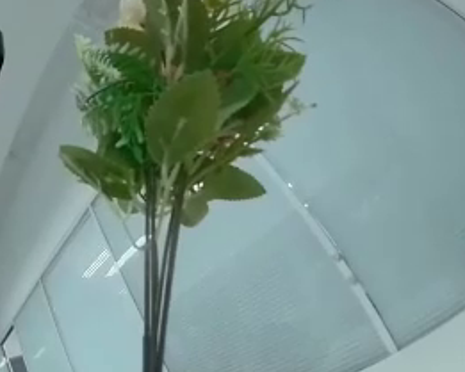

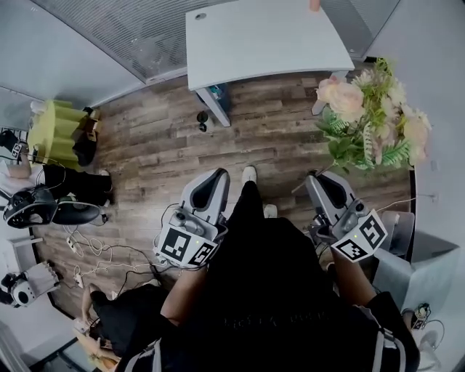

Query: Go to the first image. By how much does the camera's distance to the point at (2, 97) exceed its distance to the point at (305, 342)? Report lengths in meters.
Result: 0.64 metres
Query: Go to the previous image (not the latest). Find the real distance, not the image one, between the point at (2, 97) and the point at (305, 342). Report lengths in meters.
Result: 2.71 metres
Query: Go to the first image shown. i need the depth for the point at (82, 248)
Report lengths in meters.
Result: 1.78 metres
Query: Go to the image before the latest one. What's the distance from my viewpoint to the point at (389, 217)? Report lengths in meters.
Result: 1.06 metres
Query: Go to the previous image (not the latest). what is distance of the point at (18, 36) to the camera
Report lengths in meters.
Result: 1.53 metres
